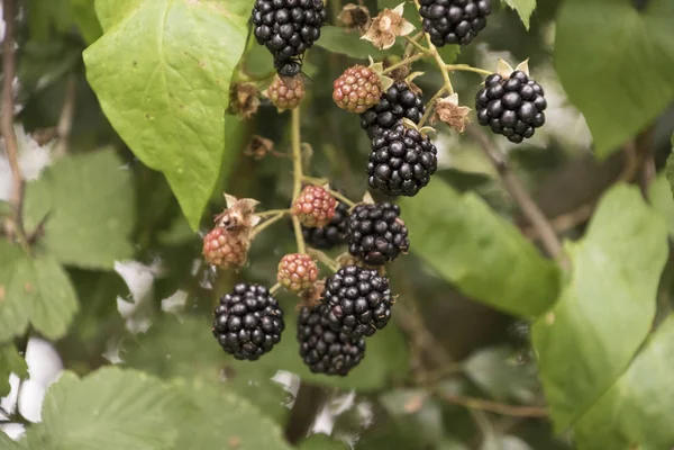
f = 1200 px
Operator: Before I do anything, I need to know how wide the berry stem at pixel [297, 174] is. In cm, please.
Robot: 0.2 cm.
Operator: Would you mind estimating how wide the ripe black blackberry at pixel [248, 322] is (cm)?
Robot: 1.7 cm.
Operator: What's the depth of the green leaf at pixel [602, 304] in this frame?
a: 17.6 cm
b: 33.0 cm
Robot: b
